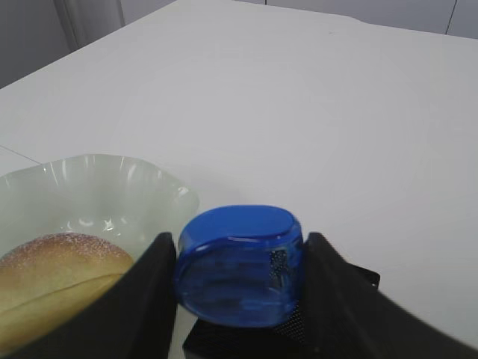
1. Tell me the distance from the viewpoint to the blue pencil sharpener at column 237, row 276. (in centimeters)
10.7
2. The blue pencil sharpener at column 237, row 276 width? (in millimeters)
35
